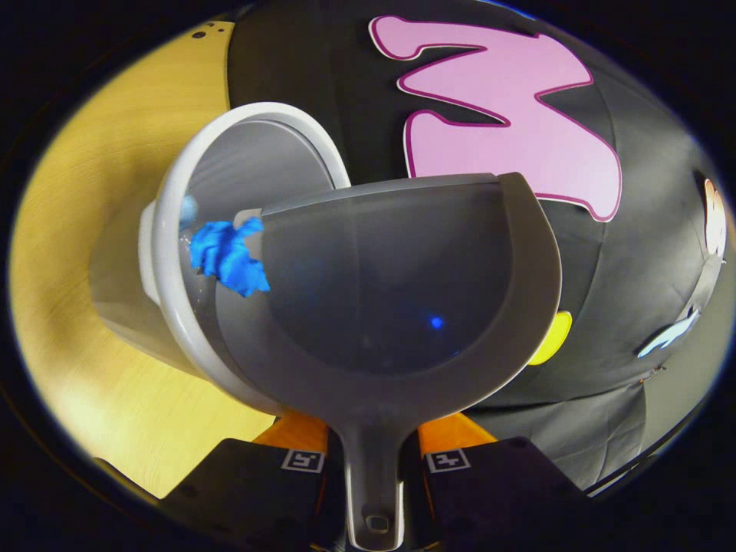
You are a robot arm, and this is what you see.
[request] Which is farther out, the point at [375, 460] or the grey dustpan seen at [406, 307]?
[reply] The grey dustpan seen at [406, 307]
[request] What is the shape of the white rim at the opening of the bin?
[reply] The rim is round, appearing as an oval from this angle.
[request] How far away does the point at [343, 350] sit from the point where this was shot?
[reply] Roughly 14.2 centimeters
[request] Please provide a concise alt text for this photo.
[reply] A robotic gripper holds a grey dustpan at the mouth of a bin, with a crumpled blue scrap at the dustpan's edge.
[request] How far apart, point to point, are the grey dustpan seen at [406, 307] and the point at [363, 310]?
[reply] Roughly 2.6 centimeters
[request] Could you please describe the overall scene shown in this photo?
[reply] A gripper with orange parts and square printed markers holds a grey dustpan by its handle, and the pan overlaps the opening of a light-coloured bin. A crumpled blue scrap is visible near the bin's opening, and a light wood surface lies to the left. Black material fills much of the background, with a large pink letter-shaped cutout outlined in a darker shade and a yellow object partly hidden behind the dustpan.
